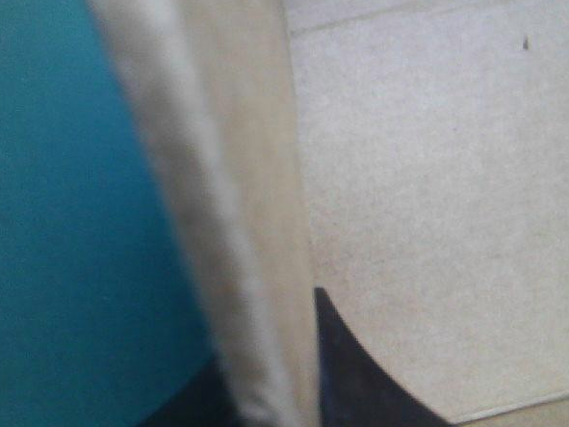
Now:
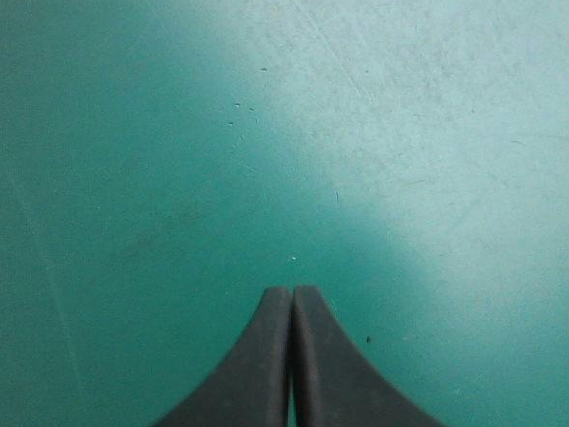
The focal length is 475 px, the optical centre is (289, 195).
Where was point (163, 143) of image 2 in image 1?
out of view
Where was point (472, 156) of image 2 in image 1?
out of view
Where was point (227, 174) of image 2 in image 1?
out of view
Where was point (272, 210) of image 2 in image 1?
out of view
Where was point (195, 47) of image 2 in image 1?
out of view
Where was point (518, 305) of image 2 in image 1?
out of view
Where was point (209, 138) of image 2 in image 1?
out of view
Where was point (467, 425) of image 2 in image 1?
out of view
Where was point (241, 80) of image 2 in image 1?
out of view
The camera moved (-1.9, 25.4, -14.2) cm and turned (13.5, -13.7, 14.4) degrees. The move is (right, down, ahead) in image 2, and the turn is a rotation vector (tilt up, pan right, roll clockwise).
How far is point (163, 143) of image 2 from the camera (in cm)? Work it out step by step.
Match in image 1: out of view, so can't triangulate
Depth by eye ≈ 32.8 cm
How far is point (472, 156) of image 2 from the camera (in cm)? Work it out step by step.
Match in image 1: out of view, so can't triangulate
Depth by eye ≈ 29.2 cm
